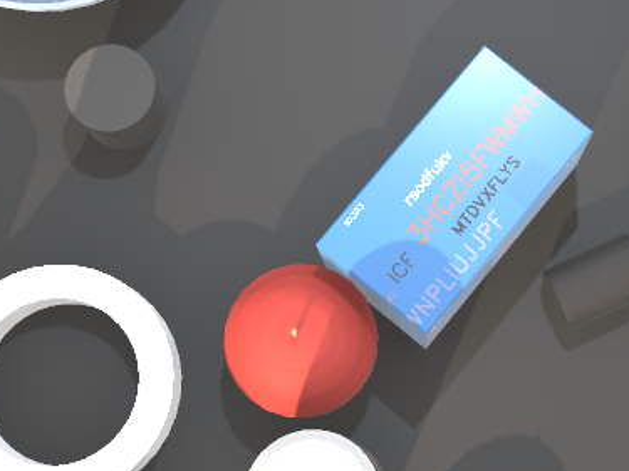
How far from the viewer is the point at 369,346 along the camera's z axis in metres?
0.676

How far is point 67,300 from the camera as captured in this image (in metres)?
0.722

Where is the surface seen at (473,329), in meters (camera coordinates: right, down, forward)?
(0.076, 0.045, 0.720)

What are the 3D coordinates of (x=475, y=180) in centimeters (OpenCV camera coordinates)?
(7.0, -2.4, 65.4)

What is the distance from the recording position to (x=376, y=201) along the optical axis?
65.5 cm

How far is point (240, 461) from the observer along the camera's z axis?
2.355 ft

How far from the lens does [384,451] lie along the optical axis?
2.342ft

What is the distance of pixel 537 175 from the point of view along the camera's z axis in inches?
25.68

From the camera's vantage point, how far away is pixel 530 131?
0.656 m

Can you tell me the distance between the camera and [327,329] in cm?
66.2

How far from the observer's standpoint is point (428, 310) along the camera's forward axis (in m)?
0.646
